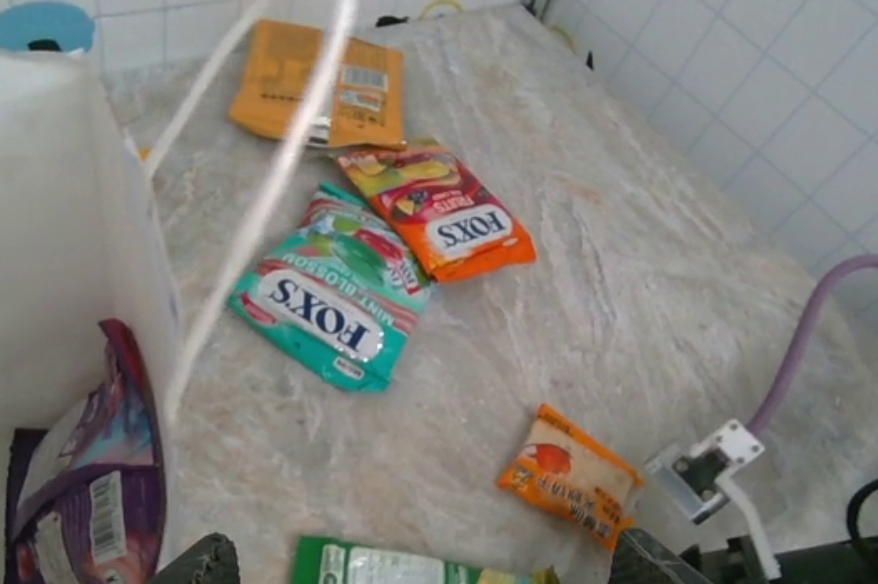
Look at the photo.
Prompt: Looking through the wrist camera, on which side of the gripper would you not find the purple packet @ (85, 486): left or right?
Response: right

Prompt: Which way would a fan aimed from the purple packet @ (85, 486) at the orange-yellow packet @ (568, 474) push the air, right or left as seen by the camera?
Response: right

